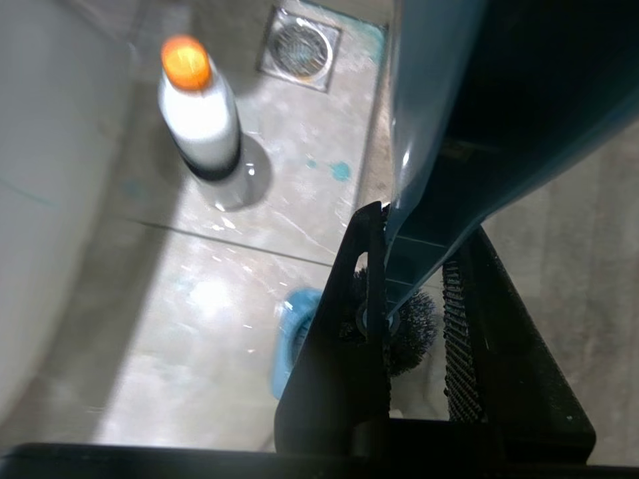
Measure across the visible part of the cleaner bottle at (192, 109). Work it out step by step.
Real span ≈ 5.6 cm
Endpoints: (165, 122), (231, 91)
Span in pixels = √((231 - 165)² + (122 - 91)²) = 73 px
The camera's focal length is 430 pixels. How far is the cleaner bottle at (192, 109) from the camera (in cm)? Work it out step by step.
Depth = focal length × real span / span in pixels = 430 × 5.6 / 73 = 33.0 cm
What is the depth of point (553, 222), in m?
0.623
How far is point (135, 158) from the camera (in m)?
0.535
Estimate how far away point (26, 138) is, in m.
0.379
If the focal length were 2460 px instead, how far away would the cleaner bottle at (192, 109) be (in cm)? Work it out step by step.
Depth = focal length × real span / span in pixels = 2460 × 5.6 / 73 = 188.7 cm
